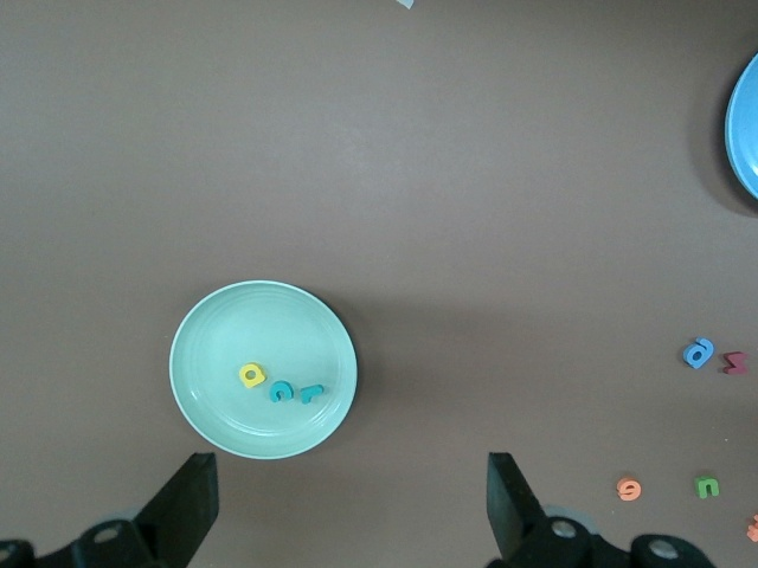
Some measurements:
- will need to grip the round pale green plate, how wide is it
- 7.8 inches.
